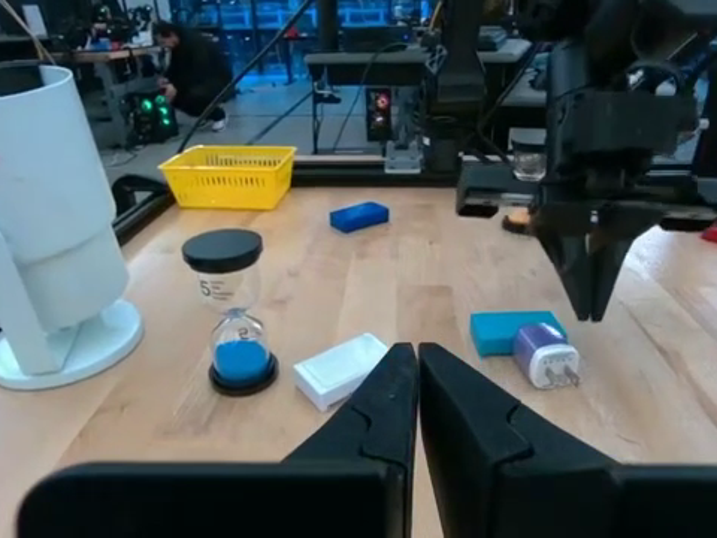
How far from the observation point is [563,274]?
0.33 metres

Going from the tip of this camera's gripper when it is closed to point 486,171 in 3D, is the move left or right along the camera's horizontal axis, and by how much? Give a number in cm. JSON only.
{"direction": "right", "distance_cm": 7.2}

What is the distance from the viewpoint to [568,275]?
32.2 centimetres

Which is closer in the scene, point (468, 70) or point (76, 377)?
point (76, 377)

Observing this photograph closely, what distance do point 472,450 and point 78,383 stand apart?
32.9cm

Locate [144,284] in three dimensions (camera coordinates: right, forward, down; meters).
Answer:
(-0.195, 0.443, 0.014)

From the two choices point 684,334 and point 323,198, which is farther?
point 323,198

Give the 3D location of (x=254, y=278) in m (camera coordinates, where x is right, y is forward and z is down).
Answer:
(-0.062, 0.293, 0.006)

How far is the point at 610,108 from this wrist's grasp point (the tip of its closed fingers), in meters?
0.23

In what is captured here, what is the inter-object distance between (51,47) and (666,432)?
407.0 centimetres

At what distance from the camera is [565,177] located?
1.033 feet

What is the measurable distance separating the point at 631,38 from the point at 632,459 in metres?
0.24

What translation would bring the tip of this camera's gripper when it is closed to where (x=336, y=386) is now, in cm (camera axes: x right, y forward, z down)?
(-2.5, 18.3, 5.1)

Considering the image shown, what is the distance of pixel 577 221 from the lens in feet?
1.02

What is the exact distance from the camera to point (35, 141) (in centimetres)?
26.3

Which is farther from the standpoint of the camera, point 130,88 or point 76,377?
point 130,88

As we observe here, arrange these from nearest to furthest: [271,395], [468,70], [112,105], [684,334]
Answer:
1. [271,395]
2. [684,334]
3. [468,70]
4. [112,105]

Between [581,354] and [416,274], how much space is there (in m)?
0.16

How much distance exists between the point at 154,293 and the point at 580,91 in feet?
1.22

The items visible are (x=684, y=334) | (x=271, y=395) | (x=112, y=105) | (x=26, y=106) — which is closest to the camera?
(x=26, y=106)

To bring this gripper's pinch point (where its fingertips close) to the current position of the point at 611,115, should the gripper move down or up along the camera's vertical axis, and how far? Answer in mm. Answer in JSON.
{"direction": "up", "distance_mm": 105}

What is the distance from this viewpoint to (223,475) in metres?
0.04

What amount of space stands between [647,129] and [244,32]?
4228mm

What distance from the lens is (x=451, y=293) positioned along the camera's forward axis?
0.42m

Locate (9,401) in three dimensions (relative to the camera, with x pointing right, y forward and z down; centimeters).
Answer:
(-22.2, 30.8, 8.4)

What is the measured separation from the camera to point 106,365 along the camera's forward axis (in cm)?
33.3

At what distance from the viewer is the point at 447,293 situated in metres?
0.42
